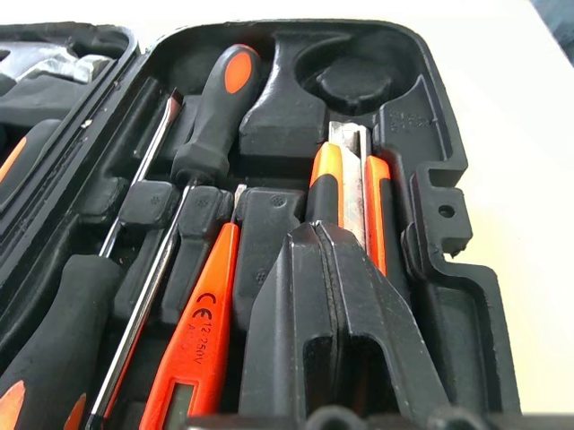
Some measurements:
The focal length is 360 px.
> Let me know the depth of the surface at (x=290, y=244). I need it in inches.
3.3 in
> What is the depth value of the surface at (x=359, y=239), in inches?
4.7 in
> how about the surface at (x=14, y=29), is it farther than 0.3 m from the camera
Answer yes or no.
No
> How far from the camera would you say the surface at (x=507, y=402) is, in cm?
7.9 cm
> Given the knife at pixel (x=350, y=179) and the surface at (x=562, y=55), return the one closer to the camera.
The knife at pixel (x=350, y=179)
